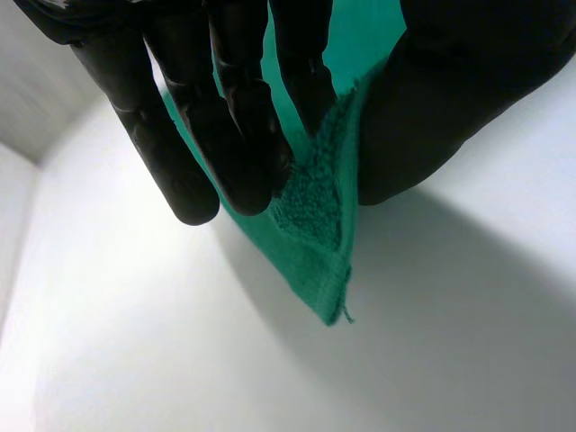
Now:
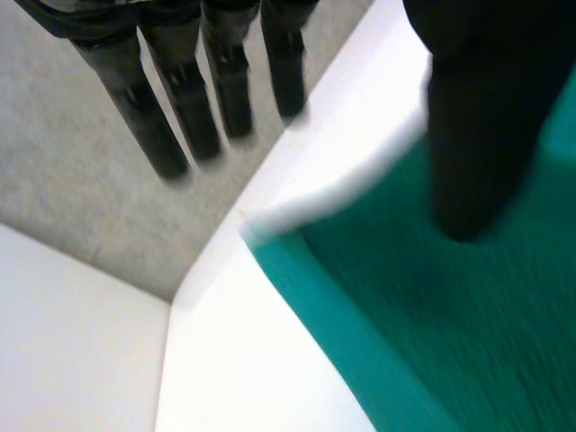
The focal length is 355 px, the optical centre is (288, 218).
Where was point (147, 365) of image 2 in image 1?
[15, 206]
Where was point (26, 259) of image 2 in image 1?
out of view
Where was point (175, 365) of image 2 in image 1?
[45, 206]
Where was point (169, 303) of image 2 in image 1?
[39, 168]
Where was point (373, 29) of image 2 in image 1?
out of view
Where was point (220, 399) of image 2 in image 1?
[85, 212]
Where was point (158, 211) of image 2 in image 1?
[37, 77]
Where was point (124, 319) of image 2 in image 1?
out of view
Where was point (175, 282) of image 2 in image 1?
[48, 149]
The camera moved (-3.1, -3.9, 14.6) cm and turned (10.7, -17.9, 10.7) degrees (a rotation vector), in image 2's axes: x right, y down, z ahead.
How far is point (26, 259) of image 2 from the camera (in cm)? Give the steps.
Same point in image 1: out of view, so can't triangulate
Depth ~ 45.5 cm
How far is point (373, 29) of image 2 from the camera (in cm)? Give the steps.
Same point in image 1: out of view, so can't triangulate
Depth ~ 44.7 cm
